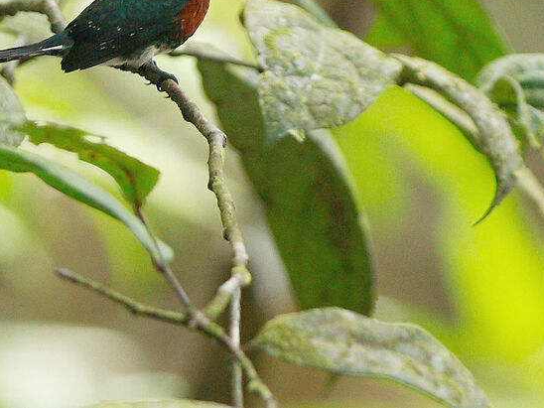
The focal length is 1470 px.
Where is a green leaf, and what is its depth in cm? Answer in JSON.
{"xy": [298, 197], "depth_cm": 74.2}
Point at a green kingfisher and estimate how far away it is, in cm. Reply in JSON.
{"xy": [147, 5], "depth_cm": 80.3}
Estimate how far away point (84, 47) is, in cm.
76.3
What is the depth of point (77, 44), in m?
0.76
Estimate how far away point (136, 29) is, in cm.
79.2
